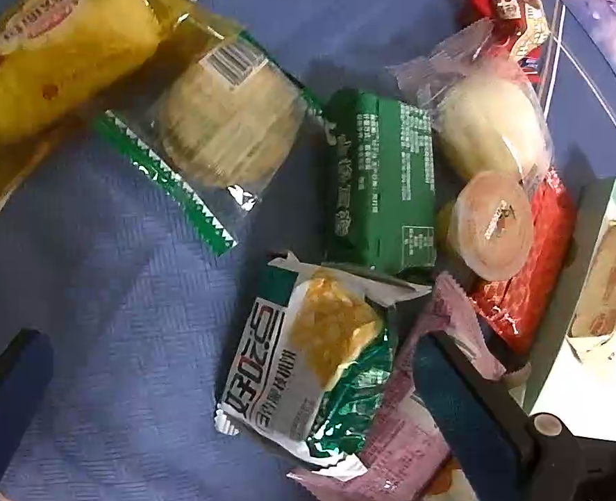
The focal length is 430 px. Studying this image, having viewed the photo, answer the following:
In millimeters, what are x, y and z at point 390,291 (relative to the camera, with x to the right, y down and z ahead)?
(26, 13, 133)

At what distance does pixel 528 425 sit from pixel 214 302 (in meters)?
0.118

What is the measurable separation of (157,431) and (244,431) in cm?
3.3

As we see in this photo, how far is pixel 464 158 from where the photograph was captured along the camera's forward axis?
19.2 cm

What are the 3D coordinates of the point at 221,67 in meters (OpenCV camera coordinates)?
(-0.030, -0.067, 0.143)

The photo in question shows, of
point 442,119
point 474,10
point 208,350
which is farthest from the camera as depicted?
point 474,10

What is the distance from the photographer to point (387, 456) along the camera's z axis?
14.5 cm

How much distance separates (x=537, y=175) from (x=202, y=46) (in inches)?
6.43

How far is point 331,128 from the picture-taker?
0.551 feet

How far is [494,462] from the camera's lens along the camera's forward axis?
73mm

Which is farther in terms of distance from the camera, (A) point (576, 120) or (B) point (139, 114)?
(A) point (576, 120)

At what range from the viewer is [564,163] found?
256mm

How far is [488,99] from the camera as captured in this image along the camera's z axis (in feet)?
0.594

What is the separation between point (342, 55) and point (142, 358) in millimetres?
162

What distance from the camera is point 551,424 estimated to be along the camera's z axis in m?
0.072

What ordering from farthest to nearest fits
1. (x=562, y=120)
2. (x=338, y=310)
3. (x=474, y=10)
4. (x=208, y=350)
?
(x=562, y=120) → (x=474, y=10) → (x=208, y=350) → (x=338, y=310)

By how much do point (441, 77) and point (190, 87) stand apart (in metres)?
0.115

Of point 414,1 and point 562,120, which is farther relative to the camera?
point 562,120

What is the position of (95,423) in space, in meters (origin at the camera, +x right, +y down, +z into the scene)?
(-0.075, 0.067, 0.135)

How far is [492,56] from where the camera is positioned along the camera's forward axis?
0.612ft

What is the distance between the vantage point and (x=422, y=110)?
0.559 feet

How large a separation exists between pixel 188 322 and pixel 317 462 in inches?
2.75

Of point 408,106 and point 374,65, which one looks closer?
point 408,106
